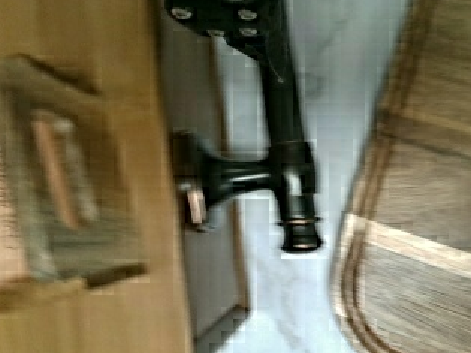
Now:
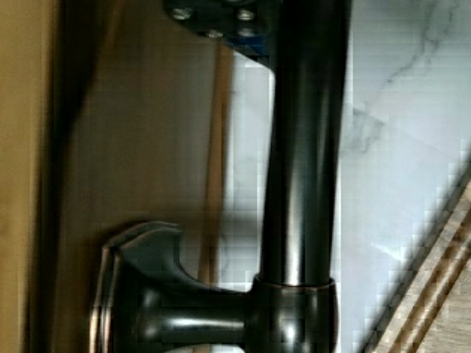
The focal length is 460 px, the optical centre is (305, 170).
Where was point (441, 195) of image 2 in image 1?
[368, 112]
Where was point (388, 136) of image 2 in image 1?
[328, 86]
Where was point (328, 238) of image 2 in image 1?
[302, 118]
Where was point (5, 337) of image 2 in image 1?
[157, 158]
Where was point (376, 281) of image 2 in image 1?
[340, 179]
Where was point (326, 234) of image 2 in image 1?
[301, 115]
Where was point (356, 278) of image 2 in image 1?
[328, 180]
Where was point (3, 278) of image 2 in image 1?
[151, 131]
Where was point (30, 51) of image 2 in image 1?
[144, 26]
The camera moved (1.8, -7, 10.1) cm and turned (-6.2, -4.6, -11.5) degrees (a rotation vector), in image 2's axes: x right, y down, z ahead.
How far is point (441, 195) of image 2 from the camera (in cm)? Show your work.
In image 1: (368, 112)
Lens distortion: small
With the camera's turn undone = (368, 112) rotated by (6.2, 4.6, 11.5) degrees = (423, 78)
Parallax in y = 78 − 195 = -117 px
Pixels from centre = 78 − 170 = -92 px
Depth = (focal length × move down − pixels from centre × move ahead) / parallax = (460 × (-7) − (-92) × 10.1) / (-117) = (-3220 − (-929.2)) / (-117) = -2290.8 / (-117) = 19.6 cm
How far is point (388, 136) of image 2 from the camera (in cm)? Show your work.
In image 1: (328, 86)
Lens distortion: small
With the camera's turn undone = (328, 86) rotated by (6.2, 4.6, 11.5) degrees = (388, 43)
Parallax in y = 43 − 136 = -93 px
Pixels from centre = 43 − 170 = -127 px
Depth = (focal length × move down − pixels from centre × move ahead) / parallax = (460 × (-7) − (-127) × 10.1) / (-93) = (-3220 − (-1282.7)) / (-93) = -1937.3 / (-93) = 20.8 cm
